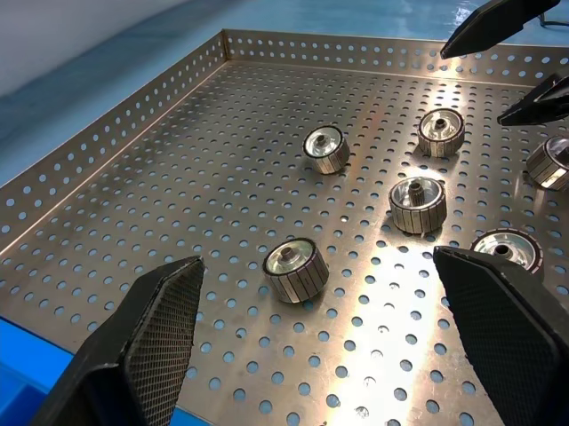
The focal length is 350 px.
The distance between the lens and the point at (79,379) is 5.8 cm.
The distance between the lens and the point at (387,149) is 32.8 cm.
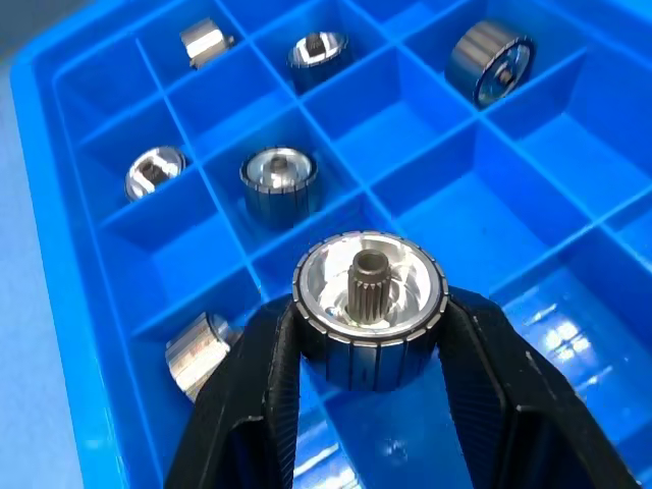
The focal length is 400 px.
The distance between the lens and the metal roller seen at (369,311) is 9.2 cm.
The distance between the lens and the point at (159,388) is 12.9 cm.
